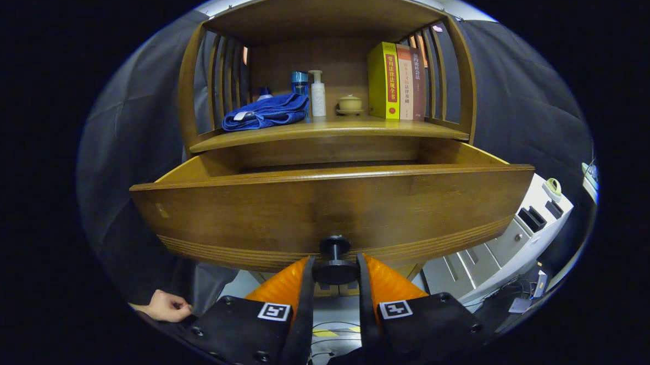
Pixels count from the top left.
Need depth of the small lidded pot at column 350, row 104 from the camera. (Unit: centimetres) 48.7 centimetres.
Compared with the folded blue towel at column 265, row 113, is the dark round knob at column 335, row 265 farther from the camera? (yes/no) No.
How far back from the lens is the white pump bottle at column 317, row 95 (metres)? 0.510 metres.
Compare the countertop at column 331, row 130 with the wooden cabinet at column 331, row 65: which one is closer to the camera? The countertop.
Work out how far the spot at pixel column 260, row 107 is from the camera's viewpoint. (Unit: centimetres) 35.8 centimetres.
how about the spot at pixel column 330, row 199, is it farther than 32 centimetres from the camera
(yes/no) No.
